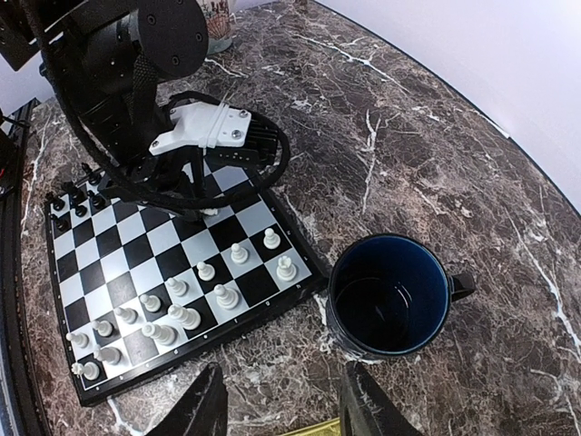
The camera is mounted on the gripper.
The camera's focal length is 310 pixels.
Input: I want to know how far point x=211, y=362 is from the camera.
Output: 26.0 cm.
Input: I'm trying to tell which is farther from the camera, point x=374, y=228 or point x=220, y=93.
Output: Point x=220, y=93.
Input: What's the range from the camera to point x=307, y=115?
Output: 40.9 cm.
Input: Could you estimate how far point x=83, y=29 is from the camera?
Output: 13.2 cm.
